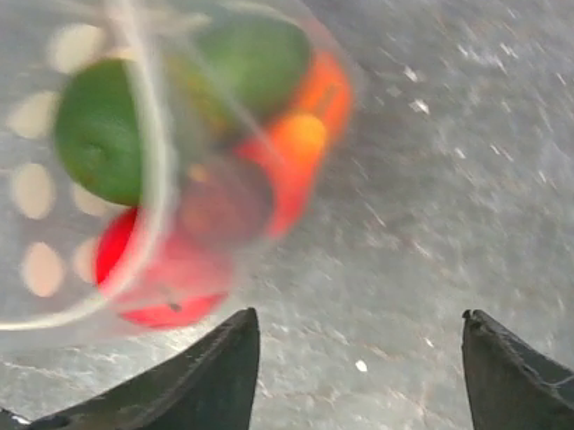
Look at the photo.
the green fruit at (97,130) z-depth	26.5 cm
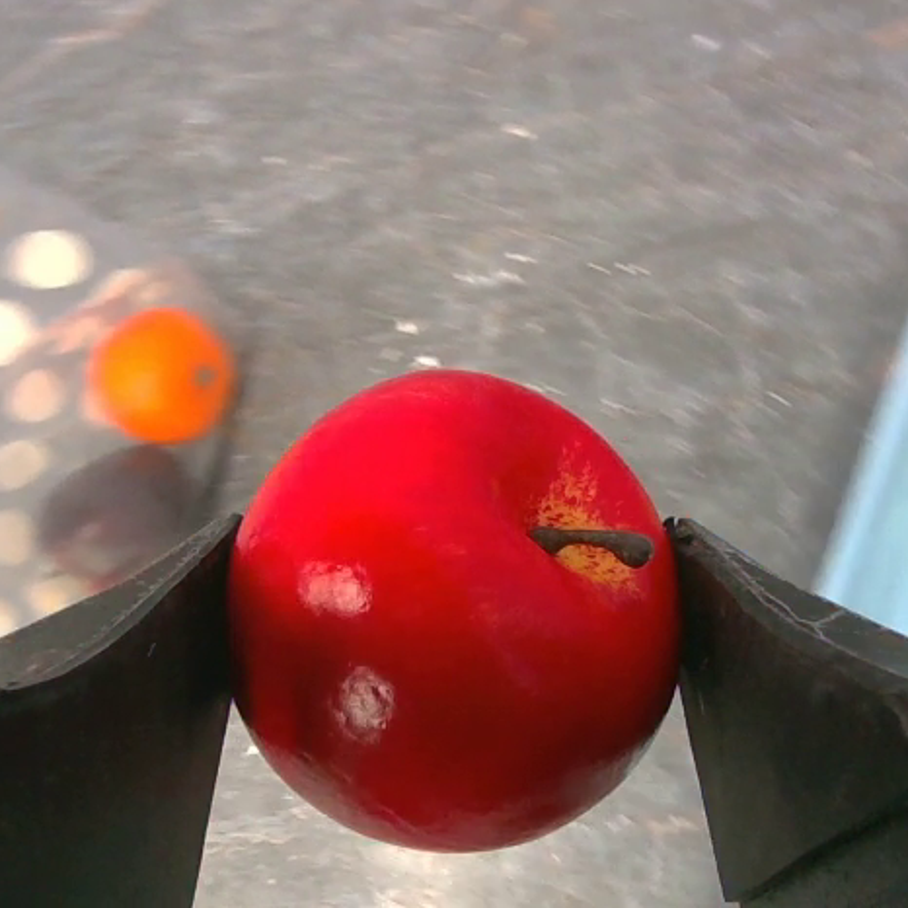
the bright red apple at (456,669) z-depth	10.3 cm
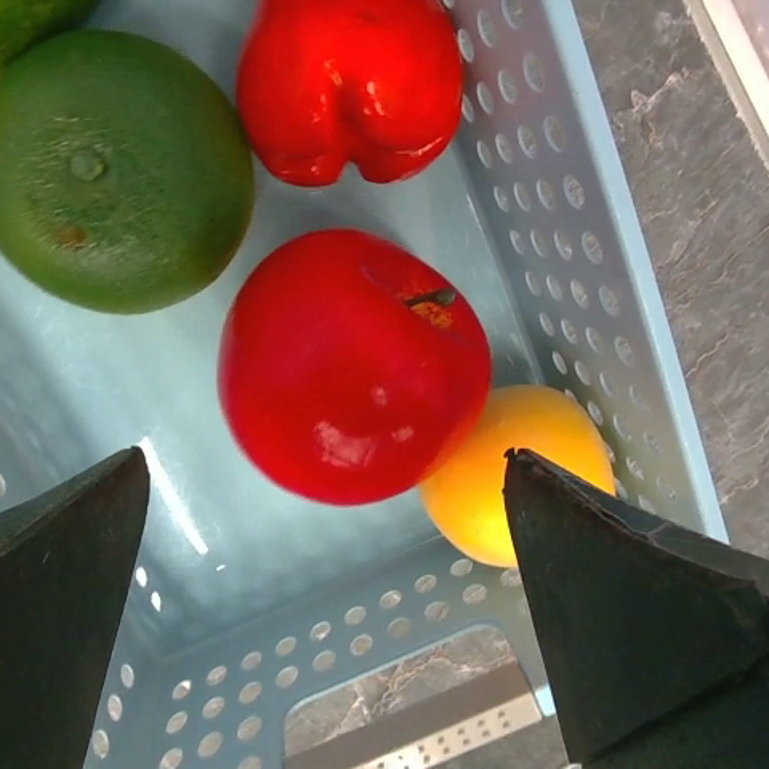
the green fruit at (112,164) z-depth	15.5 cm
